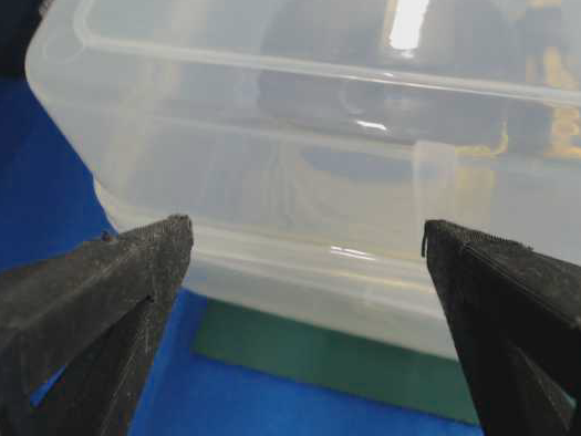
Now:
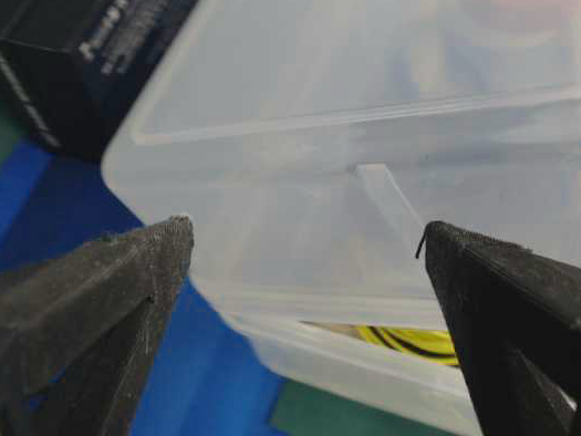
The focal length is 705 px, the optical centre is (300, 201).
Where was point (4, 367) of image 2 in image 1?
on the gripper
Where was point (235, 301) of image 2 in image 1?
[136, 215]
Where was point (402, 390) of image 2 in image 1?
[331, 303]
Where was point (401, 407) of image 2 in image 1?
[335, 323]
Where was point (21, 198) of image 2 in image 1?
out of view
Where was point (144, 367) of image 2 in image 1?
on the gripper
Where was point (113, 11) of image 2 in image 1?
out of view
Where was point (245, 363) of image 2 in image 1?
hidden
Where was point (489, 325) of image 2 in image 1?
on the gripper
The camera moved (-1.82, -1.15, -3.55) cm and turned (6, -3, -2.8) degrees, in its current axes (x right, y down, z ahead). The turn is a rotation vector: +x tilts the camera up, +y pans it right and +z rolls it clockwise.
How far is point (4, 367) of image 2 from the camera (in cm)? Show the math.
Same point in image 1: it moves with the camera, so can't triangulate
Depth ~ 8.9 cm
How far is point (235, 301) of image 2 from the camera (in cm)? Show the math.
Same point in image 1: (136, 215)
Lens distortion: small
Corrected for the turn = (136, 215) rotated by (-6, 3, 2.8) degrees = (171, 282)
Shift in x = 171 - 235 = -64 px
Pixels from centre = 171 - 300 = -129 px
Depth = (focal length * move right - pixels from centre * move ahead) / shift = (705 * (-1.82) - (-129) * (-3.55)) / (-64) = (-1283.1 - 457.95) / (-64) = -1741.05 / (-64) = 27.2 cm
